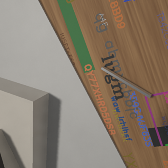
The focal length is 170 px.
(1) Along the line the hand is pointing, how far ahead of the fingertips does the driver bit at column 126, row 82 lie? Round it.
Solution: 3 inches
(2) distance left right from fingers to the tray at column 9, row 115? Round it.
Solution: left: 5 inches
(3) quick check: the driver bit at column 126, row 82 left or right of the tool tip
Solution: right
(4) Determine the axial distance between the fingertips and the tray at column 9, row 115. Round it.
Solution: 5 inches
